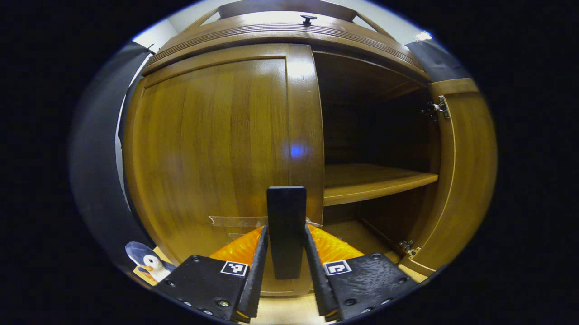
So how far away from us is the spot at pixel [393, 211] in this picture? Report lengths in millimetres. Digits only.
298
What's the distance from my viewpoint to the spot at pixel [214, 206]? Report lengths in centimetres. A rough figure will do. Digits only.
13
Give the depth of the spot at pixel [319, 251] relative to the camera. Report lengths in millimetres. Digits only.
82
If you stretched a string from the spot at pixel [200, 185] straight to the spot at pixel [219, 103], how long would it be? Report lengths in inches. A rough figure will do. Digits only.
4
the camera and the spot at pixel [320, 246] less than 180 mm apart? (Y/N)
Y.
